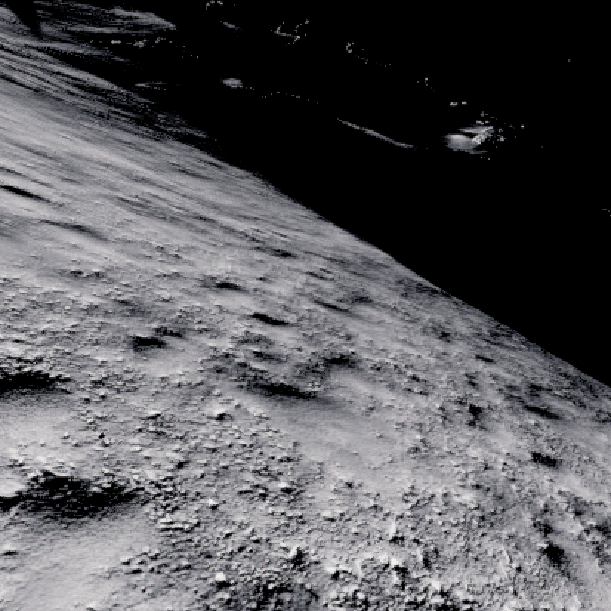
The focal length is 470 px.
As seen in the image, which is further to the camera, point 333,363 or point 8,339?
point 333,363

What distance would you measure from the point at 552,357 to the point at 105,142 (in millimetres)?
14685

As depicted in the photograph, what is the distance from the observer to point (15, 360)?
11.7 ft

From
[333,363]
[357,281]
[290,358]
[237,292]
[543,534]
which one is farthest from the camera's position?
[357,281]

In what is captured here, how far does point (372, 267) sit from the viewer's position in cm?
1438

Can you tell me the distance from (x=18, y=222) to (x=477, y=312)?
12.8m

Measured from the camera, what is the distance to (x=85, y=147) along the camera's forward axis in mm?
12282

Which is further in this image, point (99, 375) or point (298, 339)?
point (298, 339)

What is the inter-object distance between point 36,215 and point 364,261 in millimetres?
9863

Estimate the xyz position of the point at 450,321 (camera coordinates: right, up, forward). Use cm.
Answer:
(388, -38, 1260)

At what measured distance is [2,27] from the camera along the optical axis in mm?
24368

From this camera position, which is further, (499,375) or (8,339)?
(499,375)

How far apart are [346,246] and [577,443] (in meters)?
9.05

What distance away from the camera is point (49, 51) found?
77.5 feet

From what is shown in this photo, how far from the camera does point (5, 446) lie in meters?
2.84

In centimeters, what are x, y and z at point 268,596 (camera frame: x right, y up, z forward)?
(-18, -151, 272)

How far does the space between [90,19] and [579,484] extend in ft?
132

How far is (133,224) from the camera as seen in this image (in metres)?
8.12

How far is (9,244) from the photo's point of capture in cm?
523

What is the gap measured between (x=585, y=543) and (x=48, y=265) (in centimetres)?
614

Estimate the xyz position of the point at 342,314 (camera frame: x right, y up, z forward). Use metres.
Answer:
(0.70, -0.12, 8.78)

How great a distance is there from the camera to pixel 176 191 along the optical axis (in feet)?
40.9

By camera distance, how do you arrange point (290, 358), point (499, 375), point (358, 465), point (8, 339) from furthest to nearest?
point (499, 375)
point (290, 358)
point (358, 465)
point (8, 339)
